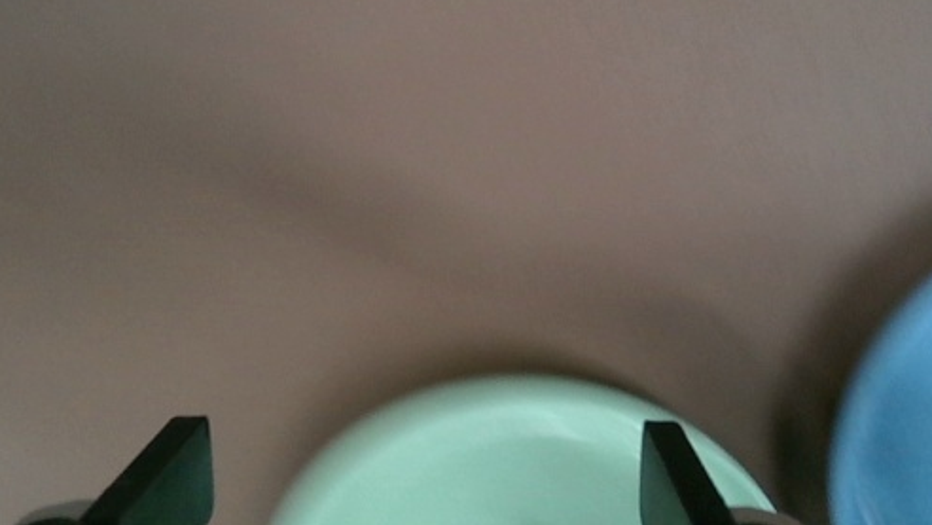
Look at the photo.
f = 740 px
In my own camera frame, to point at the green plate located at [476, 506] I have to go down.
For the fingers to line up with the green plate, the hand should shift 12 mm right.
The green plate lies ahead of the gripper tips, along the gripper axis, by 114 mm.
